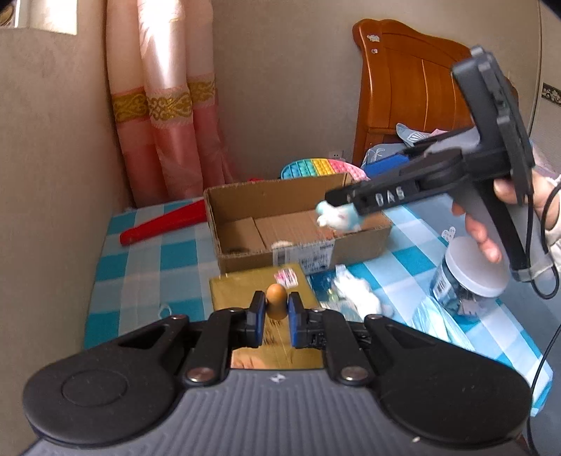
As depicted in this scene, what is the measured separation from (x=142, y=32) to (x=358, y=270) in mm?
561

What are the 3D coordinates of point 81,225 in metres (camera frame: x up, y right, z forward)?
(0.015, -0.286, 0.303)

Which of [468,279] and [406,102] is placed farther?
[406,102]

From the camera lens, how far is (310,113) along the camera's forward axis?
1126 millimetres

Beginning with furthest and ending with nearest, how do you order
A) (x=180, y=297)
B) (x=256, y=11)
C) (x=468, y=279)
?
1. (x=256, y=11)
2. (x=180, y=297)
3. (x=468, y=279)

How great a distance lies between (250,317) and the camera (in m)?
0.107

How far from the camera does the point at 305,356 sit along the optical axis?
0.621 feet

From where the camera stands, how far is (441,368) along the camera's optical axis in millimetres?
53

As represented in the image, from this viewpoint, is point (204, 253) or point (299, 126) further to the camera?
point (299, 126)

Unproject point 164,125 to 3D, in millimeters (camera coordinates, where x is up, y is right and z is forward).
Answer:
(213, -217, 436)

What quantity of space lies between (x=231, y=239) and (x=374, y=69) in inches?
40.58

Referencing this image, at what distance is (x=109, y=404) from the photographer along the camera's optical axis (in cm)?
4.2

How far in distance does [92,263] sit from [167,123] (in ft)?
0.943

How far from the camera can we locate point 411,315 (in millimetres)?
284

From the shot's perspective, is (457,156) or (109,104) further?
(109,104)

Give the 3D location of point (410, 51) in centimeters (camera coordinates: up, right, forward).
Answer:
(90.7, 65.4, 91.7)

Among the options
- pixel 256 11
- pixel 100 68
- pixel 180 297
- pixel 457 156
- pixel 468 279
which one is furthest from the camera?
pixel 256 11

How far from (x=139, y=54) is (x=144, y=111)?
132mm

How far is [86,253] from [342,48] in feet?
4.060

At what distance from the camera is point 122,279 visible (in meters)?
0.322

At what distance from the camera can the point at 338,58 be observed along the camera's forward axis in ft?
3.211

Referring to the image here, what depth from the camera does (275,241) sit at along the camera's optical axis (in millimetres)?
383

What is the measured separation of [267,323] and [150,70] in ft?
1.553
